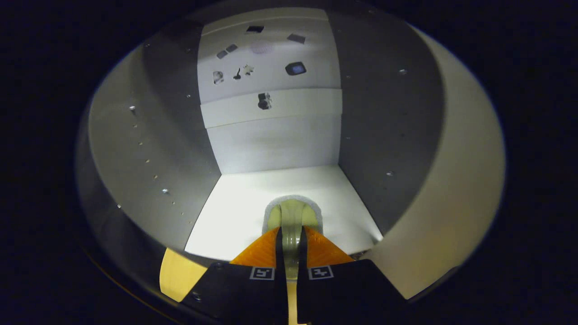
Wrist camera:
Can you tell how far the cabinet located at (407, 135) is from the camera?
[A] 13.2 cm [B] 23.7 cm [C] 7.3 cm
[A] 13.2 cm
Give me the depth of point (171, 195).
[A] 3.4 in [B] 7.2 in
[B] 7.2 in
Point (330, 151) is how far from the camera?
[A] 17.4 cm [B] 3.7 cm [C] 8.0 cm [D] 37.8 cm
[D] 37.8 cm
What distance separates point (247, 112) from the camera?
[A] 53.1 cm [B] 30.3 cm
[B] 30.3 cm
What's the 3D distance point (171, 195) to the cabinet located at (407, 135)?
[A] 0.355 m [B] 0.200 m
[A] 0.355 m
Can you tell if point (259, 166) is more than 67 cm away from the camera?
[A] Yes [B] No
[B] No
